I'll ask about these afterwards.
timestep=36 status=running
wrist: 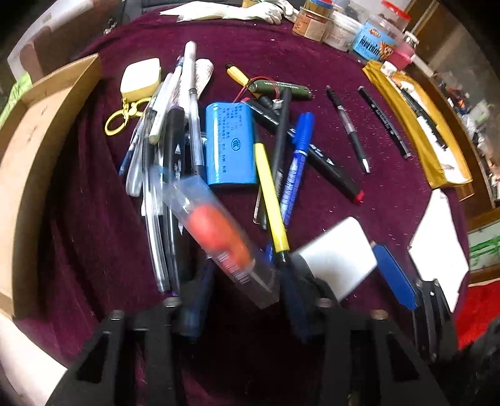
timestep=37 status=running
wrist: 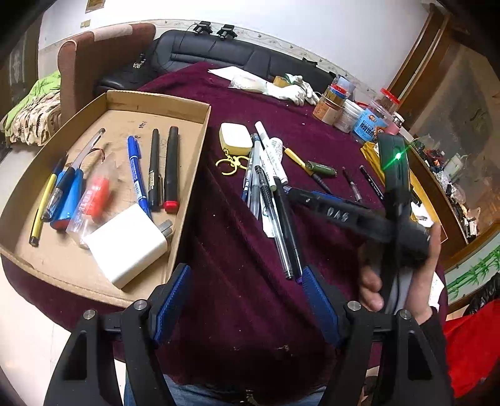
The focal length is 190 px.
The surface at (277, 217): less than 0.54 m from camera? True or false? True.
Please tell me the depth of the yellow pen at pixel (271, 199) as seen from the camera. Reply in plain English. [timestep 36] 0.126 m.
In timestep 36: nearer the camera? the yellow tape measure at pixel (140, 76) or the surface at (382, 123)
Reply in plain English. The yellow tape measure at pixel (140, 76), it seems.
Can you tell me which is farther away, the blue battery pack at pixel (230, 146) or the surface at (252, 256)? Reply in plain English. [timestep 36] The blue battery pack at pixel (230, 146) is more distant.
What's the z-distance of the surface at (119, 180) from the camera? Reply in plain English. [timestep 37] I'd estimate 0.179 m.
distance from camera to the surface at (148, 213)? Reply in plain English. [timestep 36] That's 0.118 m.
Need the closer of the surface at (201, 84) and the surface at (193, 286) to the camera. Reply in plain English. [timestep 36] The surface at (193, 286).
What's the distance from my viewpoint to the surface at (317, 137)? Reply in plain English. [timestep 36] The camera is 0.181 m from the surface at (317, 137).
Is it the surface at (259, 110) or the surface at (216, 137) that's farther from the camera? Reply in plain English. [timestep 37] The surface at (259, 110).
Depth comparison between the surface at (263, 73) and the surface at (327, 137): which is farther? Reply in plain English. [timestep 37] Farther: the surface at (263, 73)
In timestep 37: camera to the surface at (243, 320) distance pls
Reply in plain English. Approximately 0.149 m.
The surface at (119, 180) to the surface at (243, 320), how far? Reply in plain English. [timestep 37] ~0.195 m
